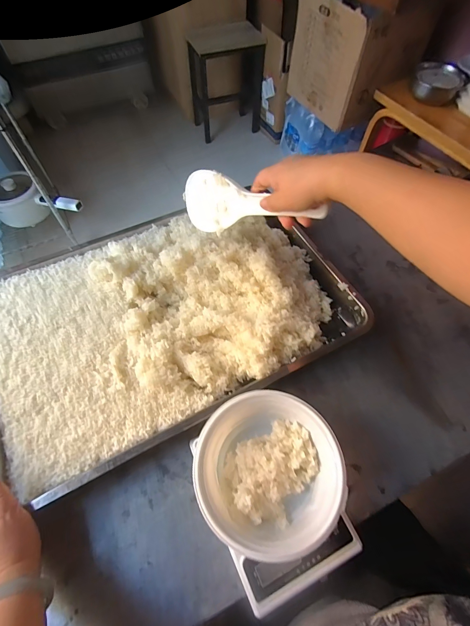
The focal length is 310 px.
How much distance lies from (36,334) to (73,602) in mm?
354

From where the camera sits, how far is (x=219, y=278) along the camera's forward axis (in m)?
0.528

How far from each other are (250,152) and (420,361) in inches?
65.78

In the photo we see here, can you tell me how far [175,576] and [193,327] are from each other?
0.320 m

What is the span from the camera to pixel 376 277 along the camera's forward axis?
0.594 meters

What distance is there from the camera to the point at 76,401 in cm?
44.0

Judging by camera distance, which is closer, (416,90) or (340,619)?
(340,619)

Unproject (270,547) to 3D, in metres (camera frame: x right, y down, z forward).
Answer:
(0.037, 0.245, 0.320)

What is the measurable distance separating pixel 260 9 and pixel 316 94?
63.3cm

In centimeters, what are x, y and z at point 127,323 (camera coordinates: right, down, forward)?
(-17.0, 1.7, 48.5)

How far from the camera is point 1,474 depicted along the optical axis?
0.397 m

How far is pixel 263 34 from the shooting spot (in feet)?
4.582

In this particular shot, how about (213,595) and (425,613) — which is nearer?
(425,613)

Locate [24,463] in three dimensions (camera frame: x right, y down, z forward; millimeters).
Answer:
(-277, 199, 404)

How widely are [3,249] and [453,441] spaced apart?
4.846 ft

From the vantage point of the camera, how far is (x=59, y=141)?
172.8 cm

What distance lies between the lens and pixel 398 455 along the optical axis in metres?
0.444

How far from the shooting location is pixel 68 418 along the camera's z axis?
430 mm

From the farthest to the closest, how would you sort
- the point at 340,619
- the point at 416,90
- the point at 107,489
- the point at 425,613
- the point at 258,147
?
1. the point at 258,147
2. the point at 416,90
3. the point at 107,489
4. the point at 340,619
5. the point at 425,613

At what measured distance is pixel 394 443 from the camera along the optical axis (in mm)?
452

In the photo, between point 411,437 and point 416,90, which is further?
point 416,90

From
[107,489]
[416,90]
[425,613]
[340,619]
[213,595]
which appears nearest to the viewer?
[425,613]

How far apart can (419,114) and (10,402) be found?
4.801 ft
